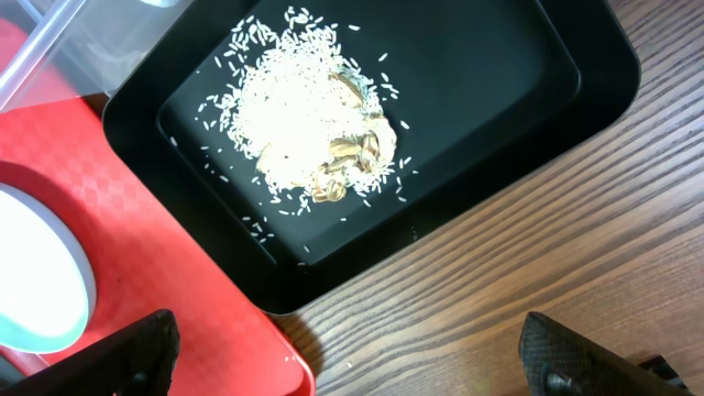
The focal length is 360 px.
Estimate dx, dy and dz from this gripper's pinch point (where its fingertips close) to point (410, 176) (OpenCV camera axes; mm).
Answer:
(43, -49, 152)

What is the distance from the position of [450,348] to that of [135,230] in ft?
0.932

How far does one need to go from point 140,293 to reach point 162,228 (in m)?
0.079

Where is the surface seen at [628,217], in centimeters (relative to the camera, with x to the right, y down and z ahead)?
(18.4, 1.3, 23.3)

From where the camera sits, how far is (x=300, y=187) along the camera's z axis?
0.263 m

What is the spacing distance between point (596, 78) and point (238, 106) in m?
0.223

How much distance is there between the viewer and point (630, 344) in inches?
10.40

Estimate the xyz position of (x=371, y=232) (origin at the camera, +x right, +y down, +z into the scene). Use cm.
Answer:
(1.7, 2.6, 26.6)

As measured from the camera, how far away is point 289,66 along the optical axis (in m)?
0.233

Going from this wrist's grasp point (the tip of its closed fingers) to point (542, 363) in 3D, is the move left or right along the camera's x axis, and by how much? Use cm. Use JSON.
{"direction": "right", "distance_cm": 4.6}

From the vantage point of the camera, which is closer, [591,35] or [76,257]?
[591,35]

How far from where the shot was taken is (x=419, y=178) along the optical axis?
9.71 inches

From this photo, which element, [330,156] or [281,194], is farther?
[281,194]

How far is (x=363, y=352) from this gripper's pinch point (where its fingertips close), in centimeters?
24.0

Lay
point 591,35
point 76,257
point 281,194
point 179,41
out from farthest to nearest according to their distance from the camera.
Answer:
point 76,257
point 281,194
point 179,41
point 591,35

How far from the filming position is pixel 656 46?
198 mm

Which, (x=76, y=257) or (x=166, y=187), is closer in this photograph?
(x=166, y=187)

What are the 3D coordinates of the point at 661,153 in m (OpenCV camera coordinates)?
(0.192, -0.027, 0.216)

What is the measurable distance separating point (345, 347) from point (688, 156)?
10.97 inches

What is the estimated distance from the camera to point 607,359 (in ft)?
0.218

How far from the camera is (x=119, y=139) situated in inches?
9.35

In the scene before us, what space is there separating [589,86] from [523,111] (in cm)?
3.7

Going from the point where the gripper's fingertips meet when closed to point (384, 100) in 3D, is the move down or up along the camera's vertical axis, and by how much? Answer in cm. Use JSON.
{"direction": "up", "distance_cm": 9.7}

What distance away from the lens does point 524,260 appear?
25.6cm

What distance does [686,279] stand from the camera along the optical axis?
240 mm

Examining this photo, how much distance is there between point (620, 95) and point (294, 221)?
0.713 ft

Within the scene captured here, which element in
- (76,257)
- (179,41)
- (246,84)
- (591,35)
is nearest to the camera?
(591,35)
